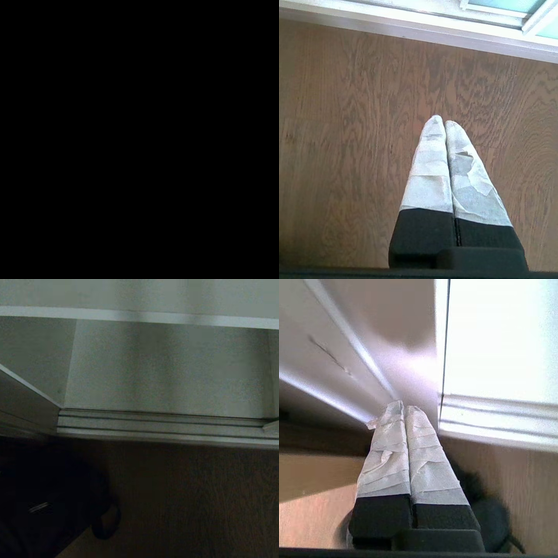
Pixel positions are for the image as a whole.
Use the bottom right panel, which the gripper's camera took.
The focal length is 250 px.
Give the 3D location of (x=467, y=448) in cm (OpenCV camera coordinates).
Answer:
(12.6, 8.1, 69.4)

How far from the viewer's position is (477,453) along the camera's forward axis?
0.691 meters

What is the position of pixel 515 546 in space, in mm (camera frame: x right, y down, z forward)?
(230, 309, 642)

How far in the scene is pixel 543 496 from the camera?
66.2 centimetres

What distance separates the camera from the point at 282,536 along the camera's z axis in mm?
674

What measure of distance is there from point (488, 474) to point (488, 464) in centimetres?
2.6

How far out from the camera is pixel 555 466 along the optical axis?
0.675m

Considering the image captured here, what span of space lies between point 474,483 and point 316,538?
0.465 meters

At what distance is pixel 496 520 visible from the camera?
653 millimetres

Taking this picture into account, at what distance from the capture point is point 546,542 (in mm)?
640

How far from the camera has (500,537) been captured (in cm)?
64.2

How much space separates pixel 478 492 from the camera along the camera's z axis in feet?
2.194
